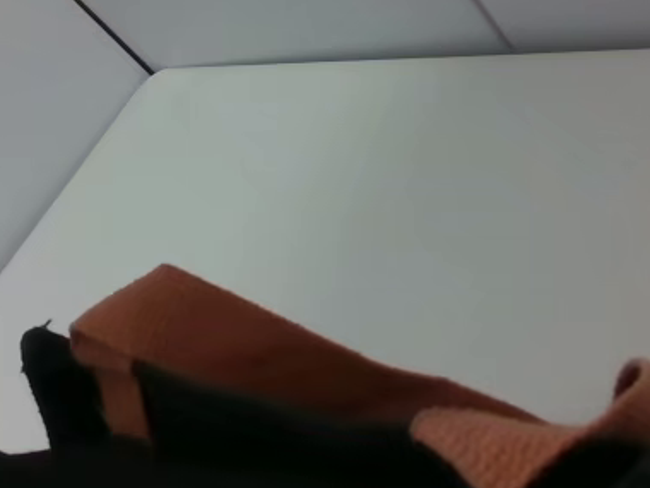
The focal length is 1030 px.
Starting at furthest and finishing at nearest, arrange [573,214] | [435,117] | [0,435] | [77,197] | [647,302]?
1. [77,197]
2. [0,435]
3. [435,117]
4. [573,214]
5. [647,302]

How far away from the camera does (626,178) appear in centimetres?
48.2

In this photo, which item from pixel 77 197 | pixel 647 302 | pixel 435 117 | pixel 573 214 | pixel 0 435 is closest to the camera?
pixel 647 302

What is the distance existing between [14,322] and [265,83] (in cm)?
25.8

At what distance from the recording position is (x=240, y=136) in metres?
0.73

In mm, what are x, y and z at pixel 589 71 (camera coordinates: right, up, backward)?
(138, 90, -544)

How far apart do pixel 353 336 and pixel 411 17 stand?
0.21 m

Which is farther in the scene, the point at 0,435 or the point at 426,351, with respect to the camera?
the point at 0,435

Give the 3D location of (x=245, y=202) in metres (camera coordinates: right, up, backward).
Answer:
(-0.052, 0.027, -0.672)

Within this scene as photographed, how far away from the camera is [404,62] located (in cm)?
65.6

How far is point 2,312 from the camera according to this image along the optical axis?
2.591ft

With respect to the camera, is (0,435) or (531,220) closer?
(531,220)

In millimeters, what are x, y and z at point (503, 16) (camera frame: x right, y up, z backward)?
(99, 127, -575)

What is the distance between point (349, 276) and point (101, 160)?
36.0 centimetres

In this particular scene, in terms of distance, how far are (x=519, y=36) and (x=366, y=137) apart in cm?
10.9

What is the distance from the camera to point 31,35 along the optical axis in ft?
2.78

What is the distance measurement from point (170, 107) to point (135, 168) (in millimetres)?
64

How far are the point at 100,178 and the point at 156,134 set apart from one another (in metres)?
0.06

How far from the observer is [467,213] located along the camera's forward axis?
534 millimetres

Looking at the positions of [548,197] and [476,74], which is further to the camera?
[476,74]

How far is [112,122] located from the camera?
90.4cm

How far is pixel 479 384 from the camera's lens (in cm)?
46.1

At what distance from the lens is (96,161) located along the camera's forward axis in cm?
85.5
